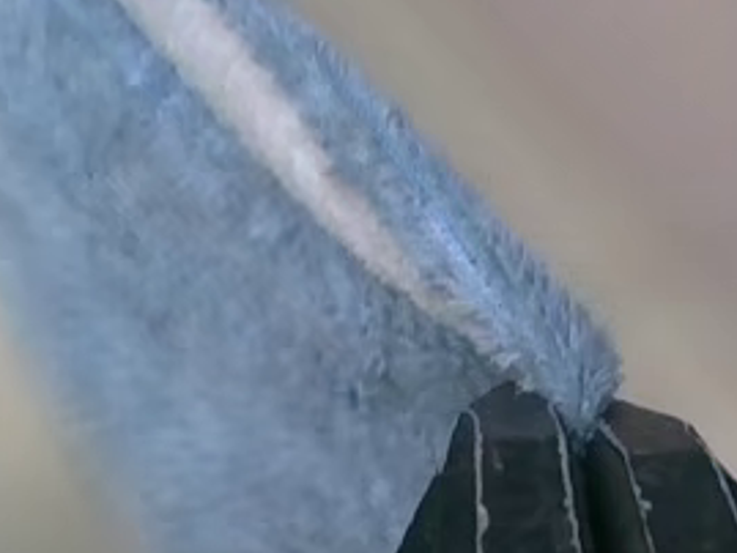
Which object has the greater depth, the spot at <332, 275> or the spot at <519, 381>?
Answer: Looking at the spot at <332, 275> and the spot at <519, 381>, the one further back is the spot at <332, 275>.
Which object has the greater depth, the spot at <431, 491> or the spot at <390, 329>?
Answer: Looking at the spot at <431, 491> and the spot at <390, 329>, the one further back is the spot at <390, 329>.
Give the depth of the spot at <576, 359> relative to the camera. [centimeters]
Answer: The camera is separated from the spot at <576, 359> by 9 centimeters.
Give the 3D distance separating the spot at <390, 329> and the spot at <431, 234>. [centimeters]
Answer: The distance from the spot at <390, 329> to the spot at <431, 234> is 1 centimeter.
Measure the straight-line distance from the spot at <431, 491> to the spot at <376, 365>. [centimeters]
Answer: The estimated distance from the spot at <376, 365> to the spot at <431, 491> is 4 centimeters.
Is the spot at <431, 234> nearer than 5 centimeters to the camera or not? Return a boolean.
Answer: False
How far does the spot at <376, 365> lie from the point of view of this shot in centimeters?
Answer: The range from the camera to the spot at <376, 365> is 11 centimeters.
